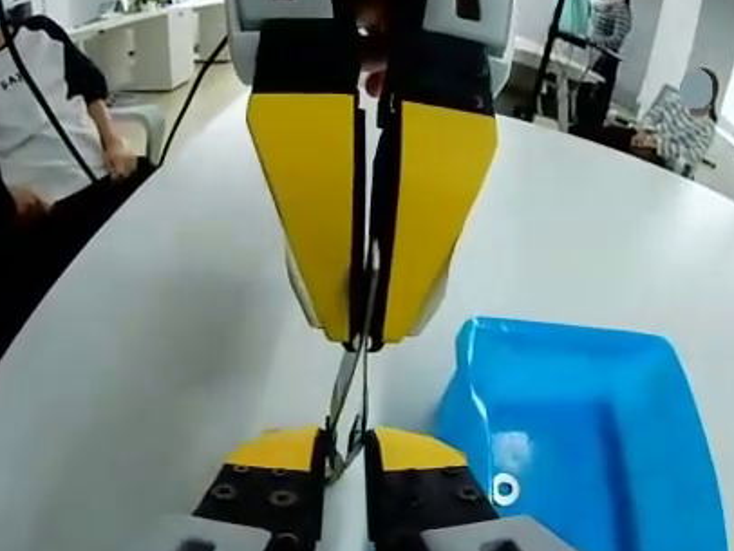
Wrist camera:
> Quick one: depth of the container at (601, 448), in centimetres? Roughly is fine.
Roughly 16 cm from the viewpoint.
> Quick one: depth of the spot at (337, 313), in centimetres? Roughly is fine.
Roughly 8 cm from the viewpoint.
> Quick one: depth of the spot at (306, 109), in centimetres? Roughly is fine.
Roughly 7 cm from the viewpoint.
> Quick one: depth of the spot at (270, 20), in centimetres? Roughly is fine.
Roughly 7 cm from the viewpoint.
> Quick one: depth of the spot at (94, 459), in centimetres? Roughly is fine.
Roughly 12 cm from the viewpoint.
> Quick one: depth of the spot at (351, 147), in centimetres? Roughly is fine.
Roughly 7 cm from the viewpoint.
